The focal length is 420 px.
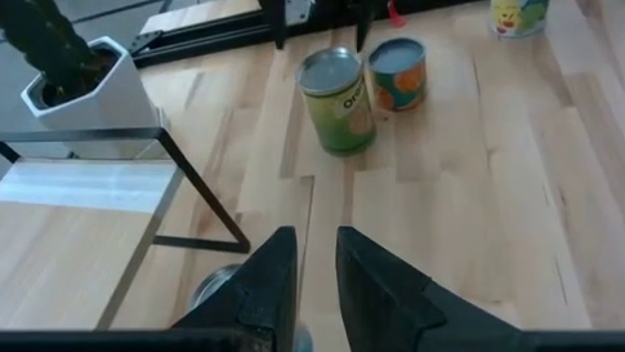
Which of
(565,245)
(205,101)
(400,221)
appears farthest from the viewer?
(205,101)

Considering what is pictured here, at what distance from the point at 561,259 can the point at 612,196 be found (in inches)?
3.04

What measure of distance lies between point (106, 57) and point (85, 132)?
0.218m

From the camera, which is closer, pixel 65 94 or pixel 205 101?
pixel 65 94

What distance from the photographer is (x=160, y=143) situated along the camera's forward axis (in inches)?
11.90

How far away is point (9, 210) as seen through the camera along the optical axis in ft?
1.100

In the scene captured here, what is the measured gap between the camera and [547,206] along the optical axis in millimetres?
380

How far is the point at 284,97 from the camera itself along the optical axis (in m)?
0.566

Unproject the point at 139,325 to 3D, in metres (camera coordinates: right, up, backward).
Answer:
(-0.173, -0.149, -0.403)

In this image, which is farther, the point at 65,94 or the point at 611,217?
the point at 65,94

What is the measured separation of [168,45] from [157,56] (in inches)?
1.52

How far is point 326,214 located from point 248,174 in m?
0.118

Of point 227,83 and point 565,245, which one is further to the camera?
point 227,83

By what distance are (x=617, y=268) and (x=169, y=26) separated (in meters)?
0.780

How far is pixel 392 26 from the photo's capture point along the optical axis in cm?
60.1

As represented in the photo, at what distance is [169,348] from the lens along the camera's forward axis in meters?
0.034

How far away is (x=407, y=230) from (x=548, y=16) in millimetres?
343

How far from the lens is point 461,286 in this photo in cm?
35.4

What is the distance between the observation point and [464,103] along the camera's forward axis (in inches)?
18.80

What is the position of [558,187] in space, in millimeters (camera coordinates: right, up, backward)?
(218, -10, -388)

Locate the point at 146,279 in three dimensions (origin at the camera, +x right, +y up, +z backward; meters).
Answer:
(-0.180, -0.111, -0.437)

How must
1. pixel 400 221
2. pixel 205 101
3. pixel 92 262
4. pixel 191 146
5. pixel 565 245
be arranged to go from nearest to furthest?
1. pixel 92 262
2. pixel 565 245
3. pixel 400 221
4. pixel 191 146
5. pixel 205 101

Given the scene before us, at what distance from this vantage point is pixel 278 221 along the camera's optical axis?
44.1 centimetres
